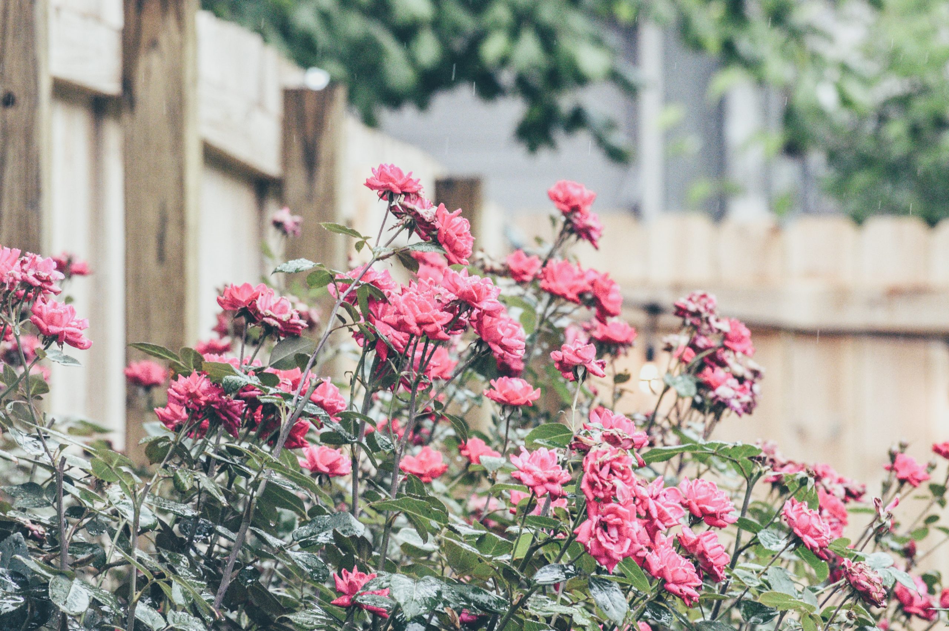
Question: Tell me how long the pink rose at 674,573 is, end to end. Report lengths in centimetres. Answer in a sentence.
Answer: In the real world, the longest dimension of the pink rose at 674,573 is about 5.5 centimetres.

